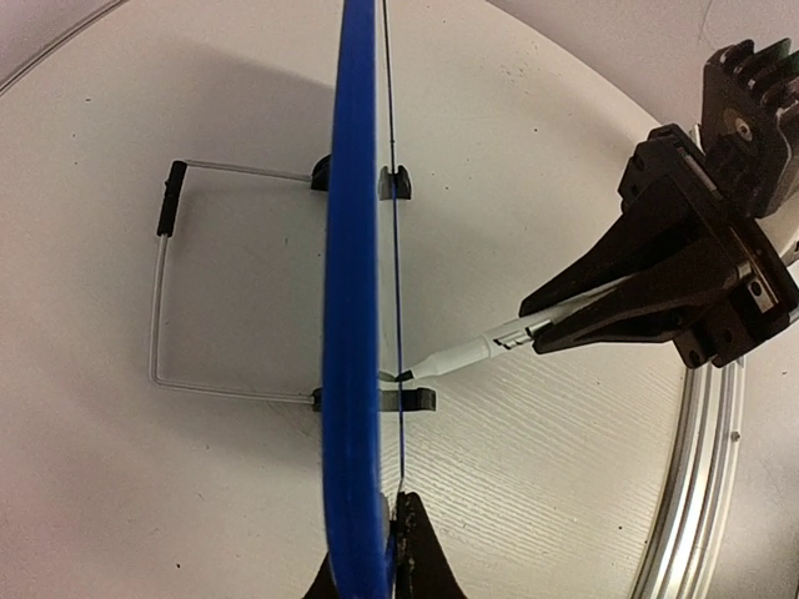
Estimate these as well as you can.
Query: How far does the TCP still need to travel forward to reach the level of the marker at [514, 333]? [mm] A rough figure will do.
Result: Around 66 mm
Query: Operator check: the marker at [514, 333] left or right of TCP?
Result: Right
